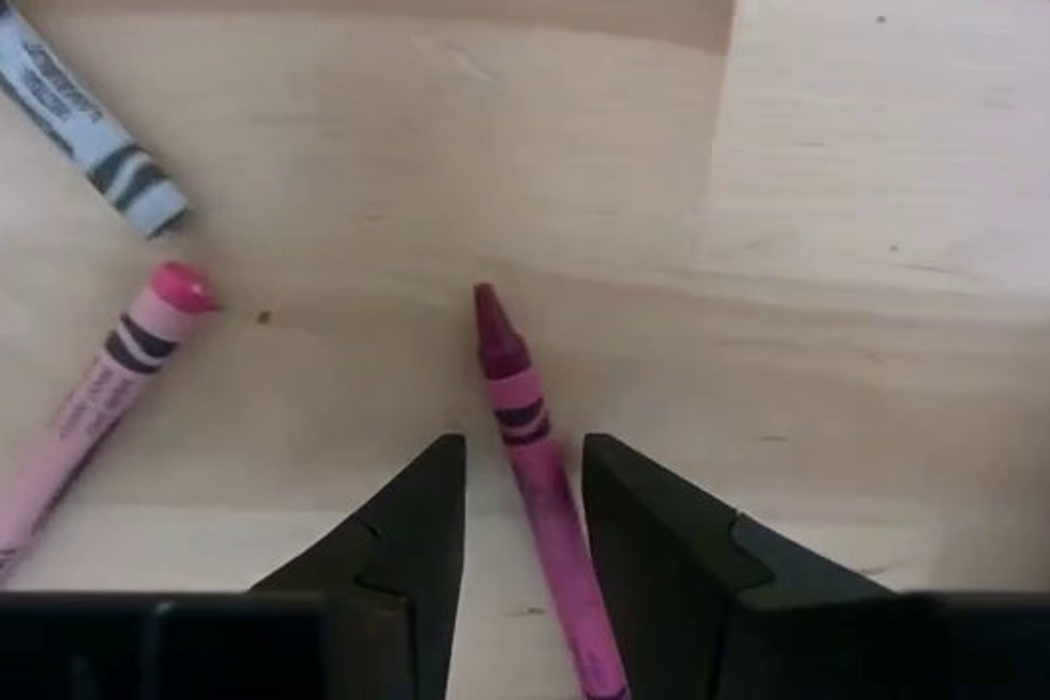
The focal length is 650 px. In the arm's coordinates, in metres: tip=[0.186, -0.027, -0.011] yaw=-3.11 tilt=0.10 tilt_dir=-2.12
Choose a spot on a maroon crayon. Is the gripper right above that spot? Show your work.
Maroon crayon: pixel (504, 372)
Going straight down, the gripper lands at: (530, 455)
Gap right in the picture ≈ -0.004 m
Gap up in the picture ≈ 0.016 m
Picture right, in the arm's axes = (cos(yaw), sin(yaw)) = (cos(-3.11), sin(-3.11)) = (-1.000, -0.032)
Picture up, in the arm's axes = (-sin(yaw), cos(yaw)) = (0.032, -1.000)
Move = gap right * picture right + gap up * picture up = -0.004 * (-1.000, -0.032) + 0.016 * (0.032, -1.000) = (0.005, -0.016) m
Target = tip + move = (0.186, -0.027) + (0.005, -0.016) = (0.191, -0.043) m
Length of the move = sqrt(0.005^2 + (-0.016)^2) = 0.017 m
Lined up (within 0.02 m)? 0.017 < 0.02, so yes
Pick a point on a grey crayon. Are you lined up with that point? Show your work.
Grey crayon: pixel (56, 104)
Going straight down, the gripper lands at: (530, 455)
Gap right in the picture ≈ -0.065 m
Gap up in the picture ≈ 0.055 m
Picture right, in the arm's axes = (cos(yaw), sin(yaw)) = (cos(-3.11), sin(-3.11)) = (-1.000, -0.032)
Picture up, in the arm's axes = (-sin(yaw), cos(yaw)) = (0.032, -1.000)
Move = gap right * picture right + gap up * picture up = -0.065 * (-1.000, -0.032) + 0.055 * (0.032, -1.000) = (0.067, -0.053) m
Target = tip + move = (0.186, -0.027) + (0.067, -0.053) = (0.253, -0.080) m
Length of the move = sqrt(0.067^2 + (-0.053)^2) = 0.085 m
Lined up (within 0.02 m)? 0.085 >= 0.02, so no
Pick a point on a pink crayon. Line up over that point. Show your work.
Pink crayon: pixel (74, 432)
Going straight down, the gripper lands at: (530, 455)
Gap right in the picture ≈ -0.072 m
Gap up in the picture ≈ 0.007 m
Picture right, in the arm's axes = (cos(yaw), sin(yaw)) = (cos(-3.11), sin(-3.11)) = (-1.000, -0.032)
Picture up, in the arm's axes = (-sin(yaw), cos(yaw)) = (0.032, -1.000)
Move = gap right * picture right + gap up * picture up = -0.072 * (-1.000, -0.032) + 0.007 * (0.032, -1.000) = (0.072, -0.005) m
Target = tip + move = (0.186, -0.027) + (0.072, -0.005) = (0.258, -0.032) m
Length of the move = sqrt(0.072^2 + (-0.005)^2) = 0.072 m
Lined up before moving (within 0.02 m)? 0.072 >= 0.02, so no
